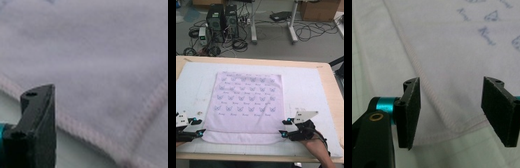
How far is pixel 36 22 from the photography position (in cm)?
17.5

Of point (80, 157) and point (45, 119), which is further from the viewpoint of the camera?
point (80, 157)

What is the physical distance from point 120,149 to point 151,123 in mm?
18

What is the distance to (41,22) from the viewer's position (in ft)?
0.575

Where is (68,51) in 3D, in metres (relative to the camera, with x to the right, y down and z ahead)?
(-0.008, -0.017, 0.163)

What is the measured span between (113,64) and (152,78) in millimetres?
20

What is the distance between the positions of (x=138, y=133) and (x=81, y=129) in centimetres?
2.5

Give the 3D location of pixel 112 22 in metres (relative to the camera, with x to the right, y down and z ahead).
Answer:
(0.015, -0.033, 0.172)

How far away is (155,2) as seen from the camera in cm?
17.9

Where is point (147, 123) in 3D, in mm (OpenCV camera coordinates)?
(28, 18, 137)

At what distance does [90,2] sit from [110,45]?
1.35 inches

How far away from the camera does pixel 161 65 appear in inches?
6.08

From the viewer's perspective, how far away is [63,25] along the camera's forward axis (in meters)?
0.173

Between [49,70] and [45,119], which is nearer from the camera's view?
[45,119]

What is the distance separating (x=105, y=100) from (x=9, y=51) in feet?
0.190

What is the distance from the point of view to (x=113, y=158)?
0.129m

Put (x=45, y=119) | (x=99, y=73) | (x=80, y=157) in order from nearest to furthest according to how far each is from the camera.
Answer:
(x=45, y=119)
(x=80, y=157)
(x=99, y=73)

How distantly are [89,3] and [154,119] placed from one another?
0.263 feet

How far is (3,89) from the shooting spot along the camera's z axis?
0.152m

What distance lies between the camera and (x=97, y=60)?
0.159m

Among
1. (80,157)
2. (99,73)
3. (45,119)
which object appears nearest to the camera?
(45,119)

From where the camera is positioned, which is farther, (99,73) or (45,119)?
(99,73)

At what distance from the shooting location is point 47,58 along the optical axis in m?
0.161
